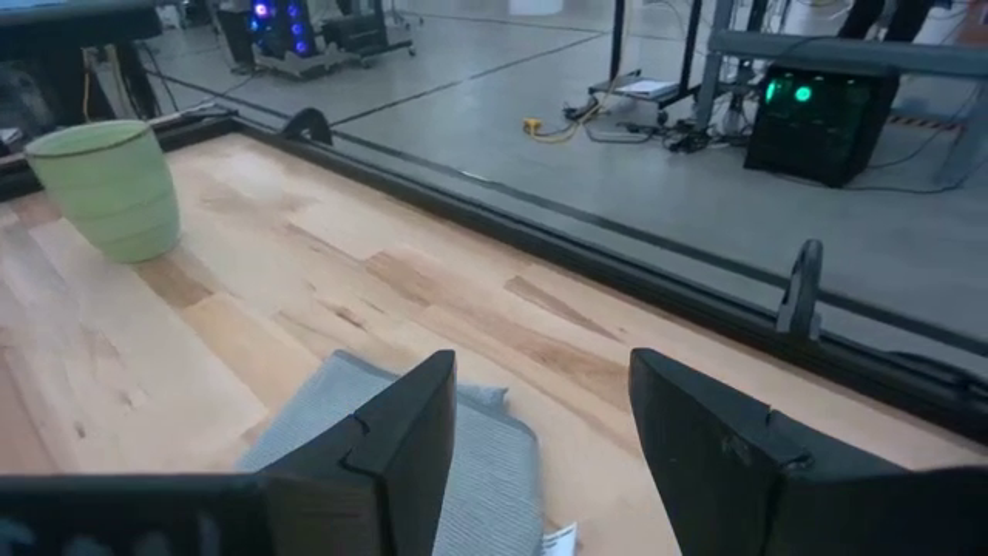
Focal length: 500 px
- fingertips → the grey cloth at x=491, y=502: 149 mm
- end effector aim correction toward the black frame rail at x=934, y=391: right: 225 mm, then down: 94 mm
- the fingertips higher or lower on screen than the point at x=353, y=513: higher
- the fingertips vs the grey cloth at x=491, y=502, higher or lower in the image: higher
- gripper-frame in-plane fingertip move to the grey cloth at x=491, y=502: left: 13 mm, then down: 122 mm
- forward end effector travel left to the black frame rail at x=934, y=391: 134 mm
